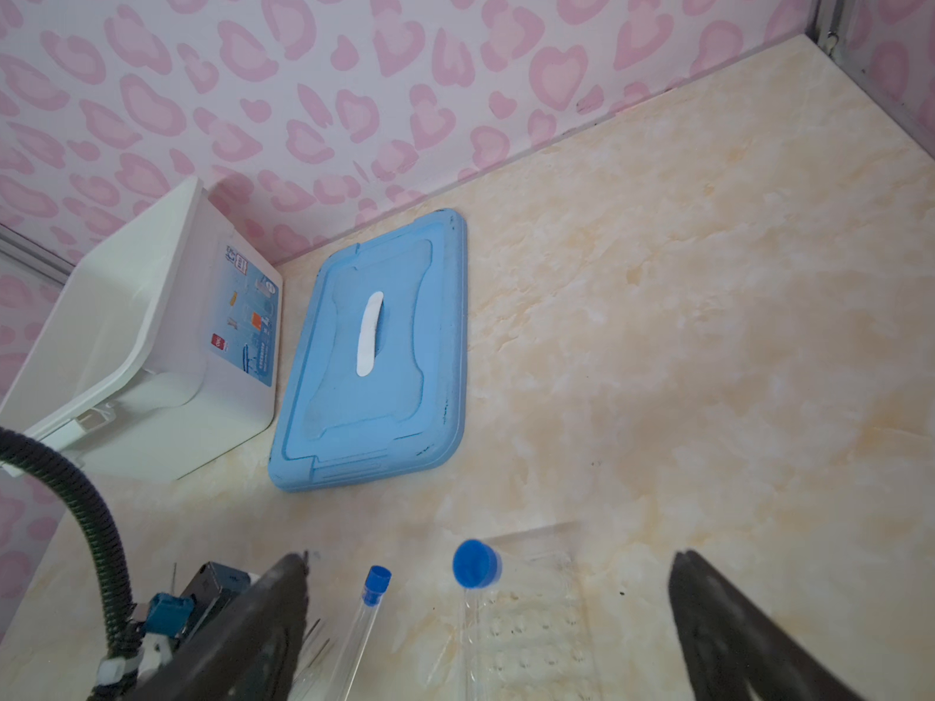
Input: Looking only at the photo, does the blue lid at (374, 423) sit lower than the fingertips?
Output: no
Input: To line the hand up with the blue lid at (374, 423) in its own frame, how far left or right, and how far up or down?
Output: left 11.3 centimetres, down 16.3 centimetres
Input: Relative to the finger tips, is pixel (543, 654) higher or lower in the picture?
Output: lower
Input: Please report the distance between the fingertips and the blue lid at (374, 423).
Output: approx 34.0 centimetres
